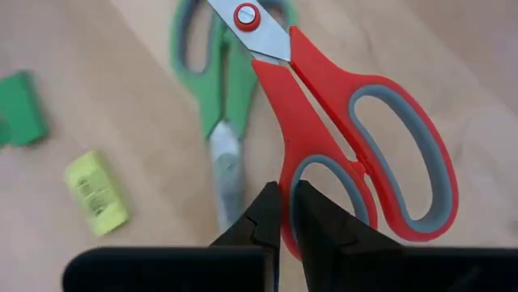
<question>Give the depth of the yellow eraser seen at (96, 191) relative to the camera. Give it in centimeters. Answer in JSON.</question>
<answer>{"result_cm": 15.6}</answer>
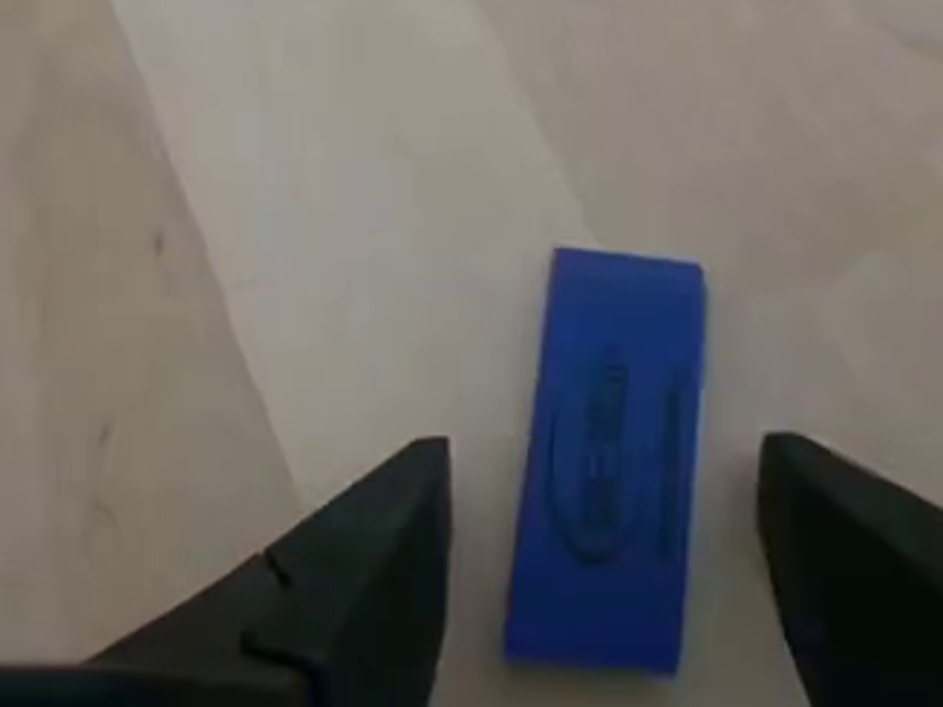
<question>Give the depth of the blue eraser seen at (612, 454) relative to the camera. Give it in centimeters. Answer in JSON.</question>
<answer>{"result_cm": 10.5}</answer>
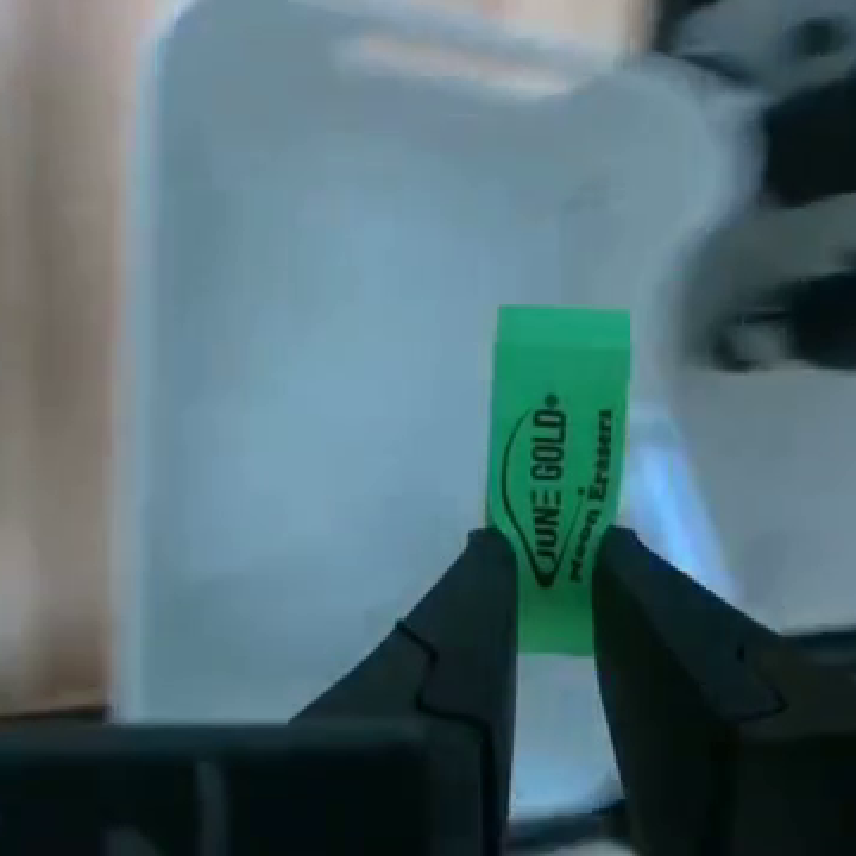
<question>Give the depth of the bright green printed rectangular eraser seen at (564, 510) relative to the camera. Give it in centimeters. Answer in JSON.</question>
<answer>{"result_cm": 10.1}</answer>
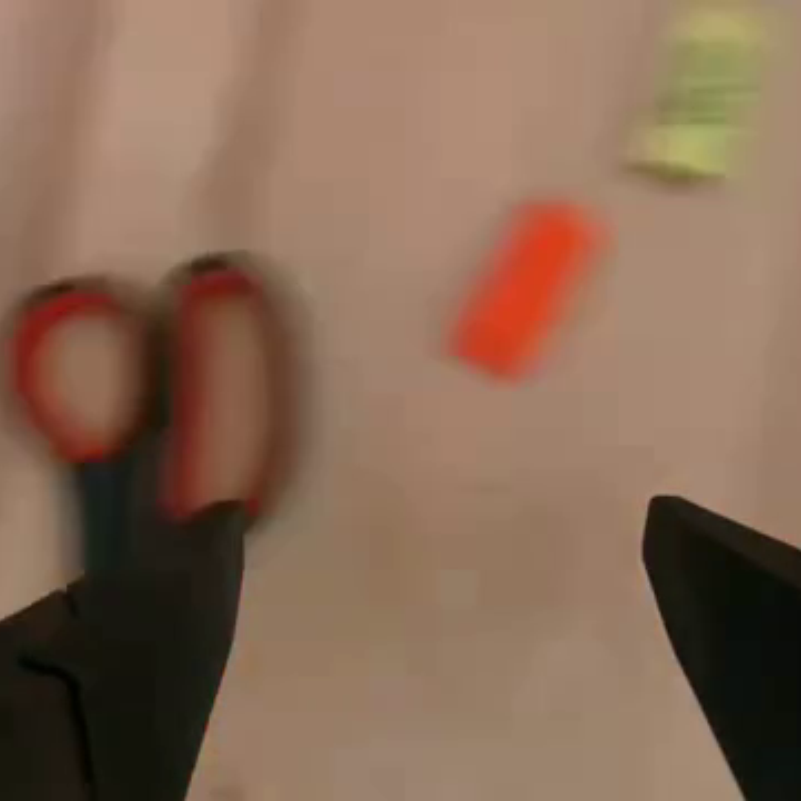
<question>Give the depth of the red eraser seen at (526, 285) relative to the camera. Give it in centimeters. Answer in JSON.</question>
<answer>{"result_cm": 18.7}</answer>
